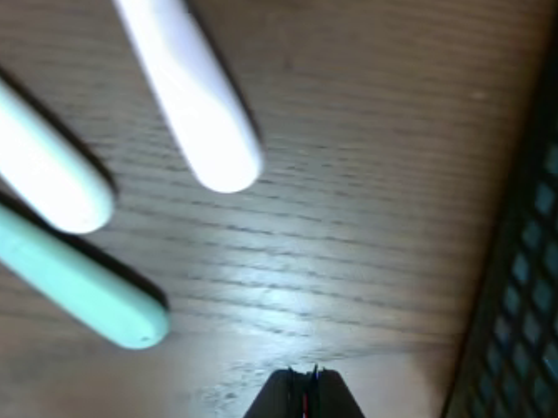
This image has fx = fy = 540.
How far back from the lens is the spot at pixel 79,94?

Somewhere near 15.9 cm.

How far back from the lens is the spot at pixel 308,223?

Somewhere near 18.4 cm.

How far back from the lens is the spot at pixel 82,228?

Somewhere near 17.3 cm.

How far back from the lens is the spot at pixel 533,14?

Somewhere near 15.9 cm.

